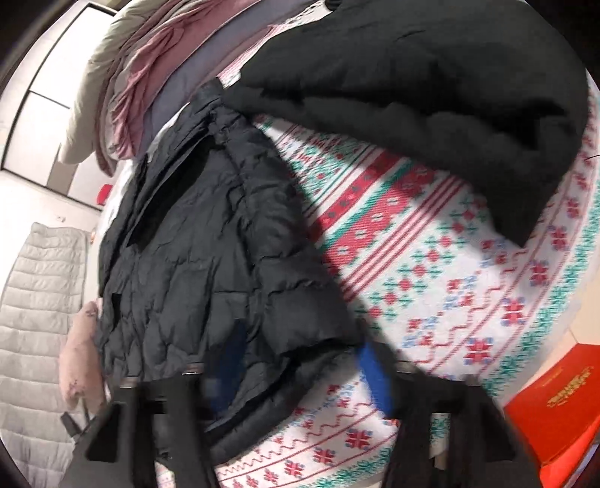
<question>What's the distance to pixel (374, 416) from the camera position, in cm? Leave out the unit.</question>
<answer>10.1</answer>
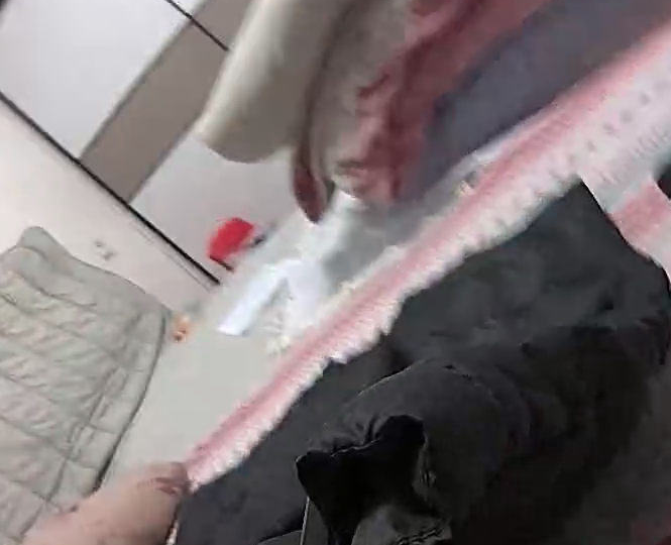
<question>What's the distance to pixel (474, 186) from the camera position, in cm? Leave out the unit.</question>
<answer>85.0</answer>
